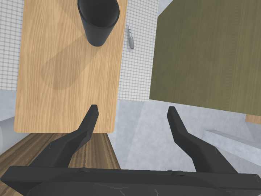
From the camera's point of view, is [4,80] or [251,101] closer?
[4,80]

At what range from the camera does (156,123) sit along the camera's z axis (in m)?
1.303

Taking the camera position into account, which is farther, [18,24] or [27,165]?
[27,165]

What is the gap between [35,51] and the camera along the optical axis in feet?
0.884

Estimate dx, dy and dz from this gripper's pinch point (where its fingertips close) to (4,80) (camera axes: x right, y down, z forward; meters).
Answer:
(-0.266, -0.047, 0.156)

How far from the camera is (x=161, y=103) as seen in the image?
130.5 cm

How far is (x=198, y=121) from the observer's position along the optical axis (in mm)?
1482

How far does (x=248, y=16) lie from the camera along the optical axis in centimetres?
43.9

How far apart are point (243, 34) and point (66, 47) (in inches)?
23.52

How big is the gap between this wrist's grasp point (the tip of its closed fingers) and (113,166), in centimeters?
63.6

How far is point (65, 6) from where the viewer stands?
28.2cm

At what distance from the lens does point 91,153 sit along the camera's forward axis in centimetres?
73.2

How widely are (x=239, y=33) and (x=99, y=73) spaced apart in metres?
0.544

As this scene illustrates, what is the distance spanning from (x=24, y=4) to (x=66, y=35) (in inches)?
3.71

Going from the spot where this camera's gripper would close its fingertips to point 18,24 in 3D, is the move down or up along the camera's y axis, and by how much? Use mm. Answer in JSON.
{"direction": "up", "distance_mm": 165}

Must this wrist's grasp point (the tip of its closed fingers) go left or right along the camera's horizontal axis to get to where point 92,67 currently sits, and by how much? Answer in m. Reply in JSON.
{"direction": "left", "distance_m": 0.098}

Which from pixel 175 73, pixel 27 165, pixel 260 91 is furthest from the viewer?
pixel 175 73

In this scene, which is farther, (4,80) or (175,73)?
(175,73)

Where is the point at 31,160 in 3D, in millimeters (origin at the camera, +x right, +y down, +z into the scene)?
(-495, 311, 615)

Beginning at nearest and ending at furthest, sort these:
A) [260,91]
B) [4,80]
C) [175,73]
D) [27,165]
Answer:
[4,80] < [260,91] < [27,165] < [175,73]

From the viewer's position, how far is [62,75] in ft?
0.946

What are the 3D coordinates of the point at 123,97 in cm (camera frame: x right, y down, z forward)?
(-2.1, -0.2, 33.9)

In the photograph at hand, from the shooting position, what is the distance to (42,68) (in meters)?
0.275

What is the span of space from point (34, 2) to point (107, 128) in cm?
32.8

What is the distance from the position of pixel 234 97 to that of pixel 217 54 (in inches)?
8.04

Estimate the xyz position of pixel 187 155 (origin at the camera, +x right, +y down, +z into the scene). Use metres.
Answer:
(0.679, 0.688, 1.460)

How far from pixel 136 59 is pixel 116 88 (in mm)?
99
